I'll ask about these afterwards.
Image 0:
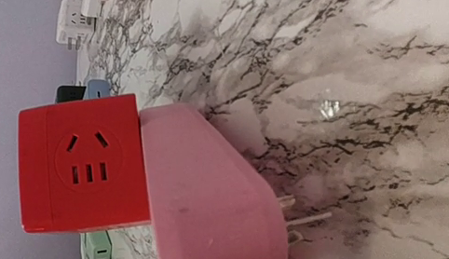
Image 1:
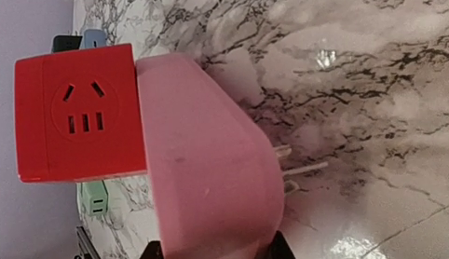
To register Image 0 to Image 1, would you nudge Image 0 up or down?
Up

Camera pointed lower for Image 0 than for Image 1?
No

